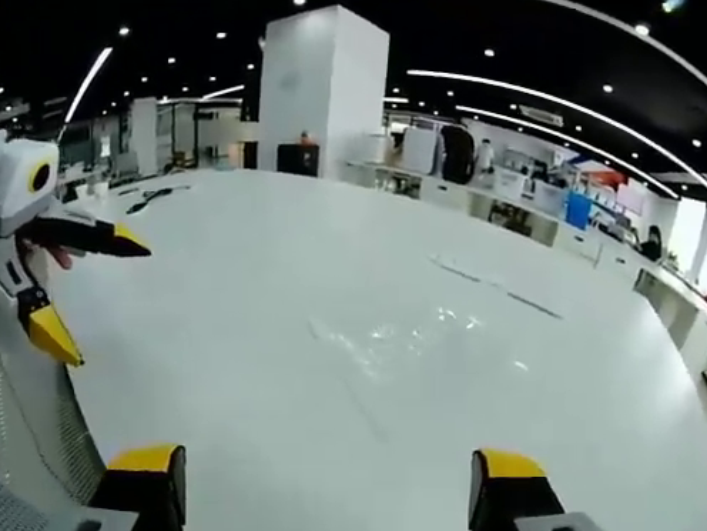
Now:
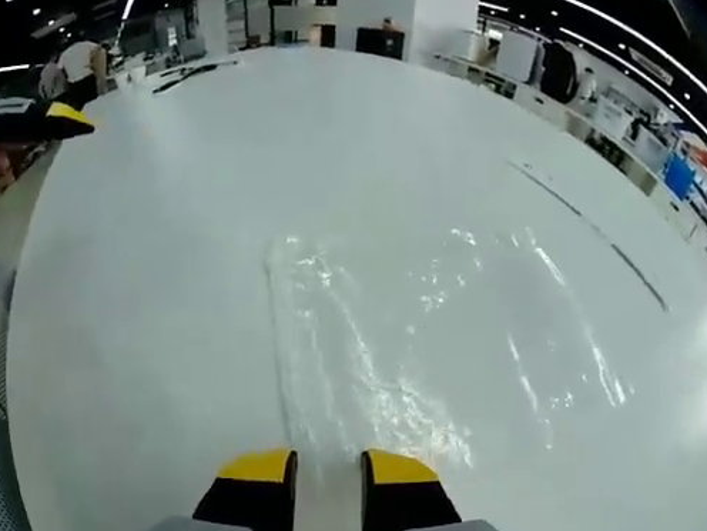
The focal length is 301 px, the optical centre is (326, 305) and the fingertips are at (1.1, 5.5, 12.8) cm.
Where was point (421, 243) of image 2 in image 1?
[391, 313]
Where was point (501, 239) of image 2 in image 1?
[440, 313]
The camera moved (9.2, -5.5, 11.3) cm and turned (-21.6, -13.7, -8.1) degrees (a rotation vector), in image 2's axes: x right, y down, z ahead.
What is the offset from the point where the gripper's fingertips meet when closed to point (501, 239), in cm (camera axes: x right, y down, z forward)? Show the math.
Match in image 1: (440, 313)
Lens distortion: too large to triangulate
Estimated depth ≈ 21.3 cm
Right of the camera ≈ 14.4 cm
Down from the camera ≈ -5.5 cm
From the fingertips = (right, down, depth) - fingertips = (14.4, -5.5, 21.3) - (1.1, 5.5, 12.8) = (13.3, -11.0, 8.5) cm
Between the fingers? no
